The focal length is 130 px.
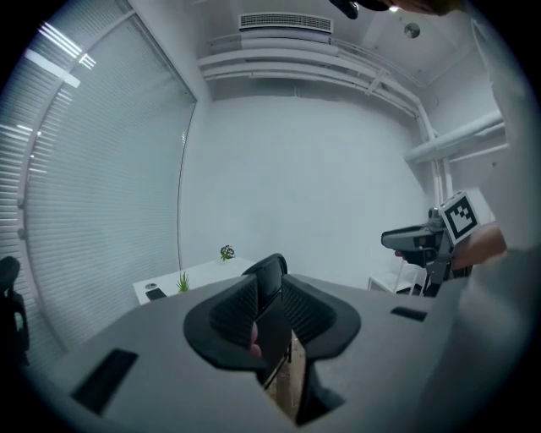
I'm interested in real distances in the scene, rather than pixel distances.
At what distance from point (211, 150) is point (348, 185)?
1.599 metres

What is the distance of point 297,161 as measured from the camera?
127.9cm

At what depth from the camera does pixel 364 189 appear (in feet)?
4.102

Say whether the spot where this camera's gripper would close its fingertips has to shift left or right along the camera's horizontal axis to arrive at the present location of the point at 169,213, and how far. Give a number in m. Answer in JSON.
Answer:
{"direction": "left", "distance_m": 0.858}

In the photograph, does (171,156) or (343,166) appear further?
(343,166)

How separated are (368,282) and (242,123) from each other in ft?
8.215

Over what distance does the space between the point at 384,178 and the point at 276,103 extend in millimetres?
1636

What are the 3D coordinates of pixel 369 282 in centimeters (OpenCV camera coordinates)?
(126.8, 85.8, 123.0)

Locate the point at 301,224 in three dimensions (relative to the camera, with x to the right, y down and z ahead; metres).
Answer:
(0.337, 0.103, 1.278)

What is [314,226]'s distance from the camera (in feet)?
4.177

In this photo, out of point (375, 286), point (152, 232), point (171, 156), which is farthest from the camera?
point (375, 286)

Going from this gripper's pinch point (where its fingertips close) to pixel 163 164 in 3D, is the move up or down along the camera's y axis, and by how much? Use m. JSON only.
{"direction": "up", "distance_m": 0.457}

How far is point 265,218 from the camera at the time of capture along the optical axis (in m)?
1.292

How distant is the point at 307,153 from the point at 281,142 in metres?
0.311

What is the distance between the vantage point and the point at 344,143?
1257 millimetres

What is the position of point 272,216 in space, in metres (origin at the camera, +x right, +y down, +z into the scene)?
(0.042, 0.016, 1.289)

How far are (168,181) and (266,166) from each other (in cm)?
94.2

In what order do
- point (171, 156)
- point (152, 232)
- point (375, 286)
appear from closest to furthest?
point (152, 232), point (171, 156), point (375, 286)

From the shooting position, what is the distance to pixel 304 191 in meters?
1.276

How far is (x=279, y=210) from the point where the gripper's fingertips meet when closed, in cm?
118.5

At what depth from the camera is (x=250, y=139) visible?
129.6 centimetres

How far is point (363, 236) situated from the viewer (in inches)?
49.28

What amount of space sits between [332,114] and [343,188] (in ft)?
3.189

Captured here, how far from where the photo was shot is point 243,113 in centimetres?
129.8

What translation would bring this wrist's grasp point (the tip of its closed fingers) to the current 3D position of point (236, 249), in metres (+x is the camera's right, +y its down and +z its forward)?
(-0.350, 0.315, 1.193)

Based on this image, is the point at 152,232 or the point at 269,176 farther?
the point at 269,176

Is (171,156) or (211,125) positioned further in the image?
(211,125)
